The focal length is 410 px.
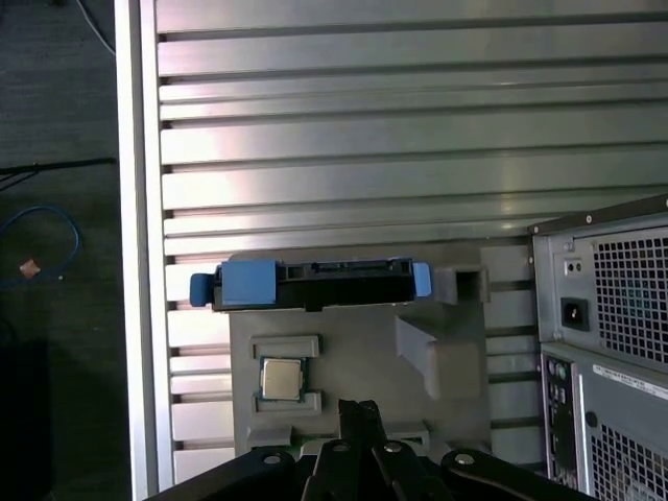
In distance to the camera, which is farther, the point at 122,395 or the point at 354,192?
the point at 122,395

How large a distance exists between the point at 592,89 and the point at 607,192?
95 mm

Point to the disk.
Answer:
(313, 284)

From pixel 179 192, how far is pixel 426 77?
24.2 cm

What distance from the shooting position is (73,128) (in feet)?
3.944

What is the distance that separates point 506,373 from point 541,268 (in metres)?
0.096

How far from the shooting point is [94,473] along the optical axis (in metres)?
1.152

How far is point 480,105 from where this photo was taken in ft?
1.209

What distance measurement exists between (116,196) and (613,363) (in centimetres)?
125.7

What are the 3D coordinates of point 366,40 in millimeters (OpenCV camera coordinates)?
(29, -193, 368)

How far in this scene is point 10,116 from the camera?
1.199m

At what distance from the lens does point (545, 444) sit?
355 mm

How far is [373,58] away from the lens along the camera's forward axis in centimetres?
36.8

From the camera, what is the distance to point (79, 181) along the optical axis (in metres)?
1.194

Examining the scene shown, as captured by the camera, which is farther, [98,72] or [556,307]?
[98,72]

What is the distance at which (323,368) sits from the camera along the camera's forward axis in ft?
1.144

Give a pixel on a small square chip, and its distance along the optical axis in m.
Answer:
[280, 378], 0.334 m

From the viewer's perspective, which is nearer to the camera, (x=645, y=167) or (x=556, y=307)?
(x=556, y=307)

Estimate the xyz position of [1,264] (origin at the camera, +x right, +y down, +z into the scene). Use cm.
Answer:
(-95.5, 2.7, 117.2)
